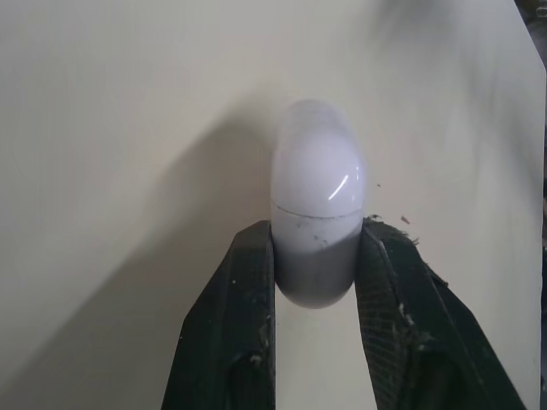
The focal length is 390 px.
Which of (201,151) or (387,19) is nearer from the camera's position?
(201,151)

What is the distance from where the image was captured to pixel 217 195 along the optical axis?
0.11 metres

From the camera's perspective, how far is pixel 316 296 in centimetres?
8.3

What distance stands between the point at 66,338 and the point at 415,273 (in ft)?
0.24

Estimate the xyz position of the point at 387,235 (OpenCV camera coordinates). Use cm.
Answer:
(2.3, 0.6, 7.8)

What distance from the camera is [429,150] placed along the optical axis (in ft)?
0.69

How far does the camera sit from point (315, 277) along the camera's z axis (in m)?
0.08

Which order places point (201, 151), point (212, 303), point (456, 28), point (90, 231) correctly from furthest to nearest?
point (456, 28) → point (201, 151) → point (90, 231) → point (212, 303)

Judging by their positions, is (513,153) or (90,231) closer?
(90,231)

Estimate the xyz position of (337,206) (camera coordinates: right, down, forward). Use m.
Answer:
(0.013, 0.000, 0.077)

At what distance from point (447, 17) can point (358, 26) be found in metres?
0.13

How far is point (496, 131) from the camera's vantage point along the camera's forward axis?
0.951ft

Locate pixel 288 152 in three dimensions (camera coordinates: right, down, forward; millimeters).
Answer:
(3, -10, 77)

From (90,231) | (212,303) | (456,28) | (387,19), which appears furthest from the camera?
(456,28)

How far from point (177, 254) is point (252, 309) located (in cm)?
4.2

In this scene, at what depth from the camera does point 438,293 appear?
2.58 inches

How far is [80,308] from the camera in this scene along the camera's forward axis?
0.09m

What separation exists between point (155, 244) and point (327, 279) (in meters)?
0.04

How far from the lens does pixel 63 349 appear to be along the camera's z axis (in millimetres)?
83

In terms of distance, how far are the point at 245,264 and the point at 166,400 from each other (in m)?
0.03

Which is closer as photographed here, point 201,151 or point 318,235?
point 318,235

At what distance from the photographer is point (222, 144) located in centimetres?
11.8

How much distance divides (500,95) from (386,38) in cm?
16.7
